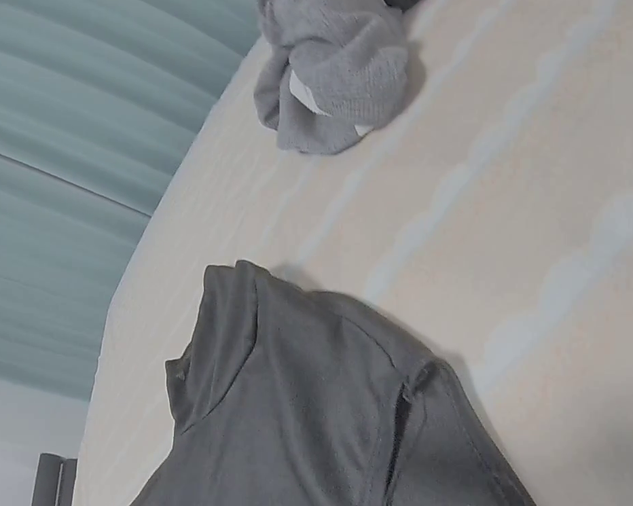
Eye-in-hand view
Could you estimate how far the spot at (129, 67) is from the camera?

Around 1.189 metres.

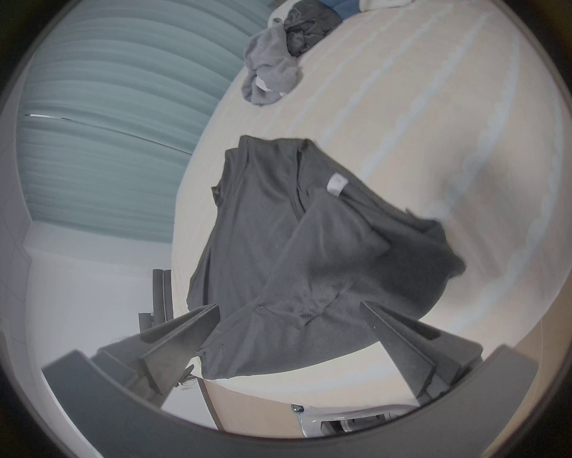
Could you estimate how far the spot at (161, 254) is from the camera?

Around 1.967 metres.

